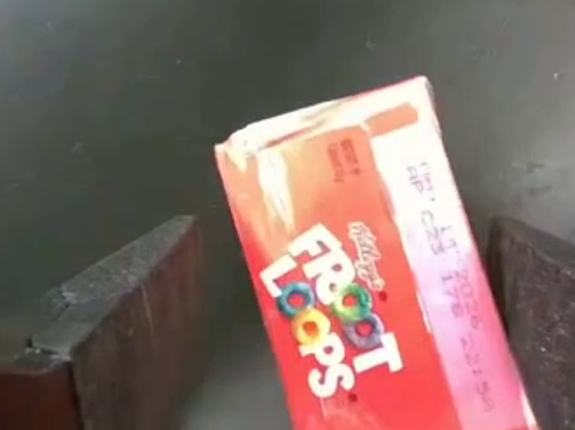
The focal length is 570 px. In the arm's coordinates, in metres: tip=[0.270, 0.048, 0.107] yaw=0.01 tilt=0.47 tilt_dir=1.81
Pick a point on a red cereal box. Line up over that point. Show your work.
Red cereal box: pixel (383, 325)
Going straight down, the gripper lands at: (345, 240)
Gap right in the picture ≈ 0.007 m
Gap up in the picture ≈ -0.015 m
Picture right, in the arm's axes = (cos(yaw), sin(yaw)) = (cos(0.01), sin(0.01)) = (1.000, 0.010)
Picture up, in the arm's axes = (-sin(yaw), cos(yaw)) = (-0.010, 1.000)
Move = gap right × picture right + gap up × picture up = 0.007 × (1.000, 0.010) + (-0.015) × (-0.010, 1.000) = (0.007, -0.015) m
New position = tip + move = (0.270, 0.048) + (0.007, -0.015) = (0.277, 0.033) m
Length of the move = √(0.007² + (-0.015)²) = 0.017 m
Lined up to begin with (within 0.02 m)? 0.017 < 0.02, so yes
